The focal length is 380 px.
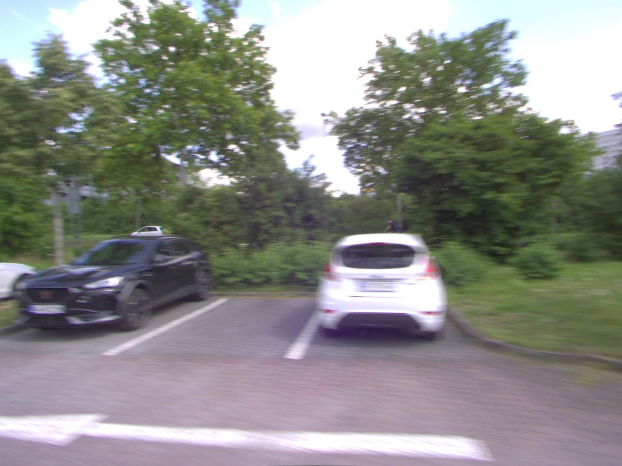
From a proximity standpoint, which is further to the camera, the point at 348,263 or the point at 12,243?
the point at 12,243

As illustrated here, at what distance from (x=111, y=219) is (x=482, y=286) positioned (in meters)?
61.4

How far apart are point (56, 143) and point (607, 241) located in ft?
56.9

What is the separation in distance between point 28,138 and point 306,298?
703cm

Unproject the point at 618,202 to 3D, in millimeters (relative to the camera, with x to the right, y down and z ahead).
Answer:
(11197, -1056, 13834)

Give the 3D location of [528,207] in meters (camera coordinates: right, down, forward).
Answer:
(7.44, -0.82, 13.00)

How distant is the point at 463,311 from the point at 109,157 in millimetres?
21069

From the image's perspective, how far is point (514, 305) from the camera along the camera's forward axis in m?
6.39

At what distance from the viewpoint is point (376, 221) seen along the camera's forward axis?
46.0 ft

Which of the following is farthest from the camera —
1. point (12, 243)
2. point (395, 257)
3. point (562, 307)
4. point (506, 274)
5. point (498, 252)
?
point (12, 243)

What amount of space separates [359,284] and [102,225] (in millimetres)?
61826

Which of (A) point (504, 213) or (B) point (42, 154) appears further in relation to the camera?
(A) point (504, 213)

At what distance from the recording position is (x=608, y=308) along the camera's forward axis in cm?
562

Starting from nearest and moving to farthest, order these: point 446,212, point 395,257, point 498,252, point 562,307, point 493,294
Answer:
point 395,257, point 562,307, point 493,294, point 498,252, point 446,212

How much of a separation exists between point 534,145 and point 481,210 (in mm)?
2663

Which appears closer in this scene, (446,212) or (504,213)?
(504,213)

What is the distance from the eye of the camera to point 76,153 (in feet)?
27.6

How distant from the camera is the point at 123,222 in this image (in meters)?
58.0

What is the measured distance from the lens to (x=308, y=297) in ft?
29.6

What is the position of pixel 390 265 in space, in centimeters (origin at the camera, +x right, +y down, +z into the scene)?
(102, 40, 489)

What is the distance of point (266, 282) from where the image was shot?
986 centimetres

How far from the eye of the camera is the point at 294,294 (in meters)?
9.17

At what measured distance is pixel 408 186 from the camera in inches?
567
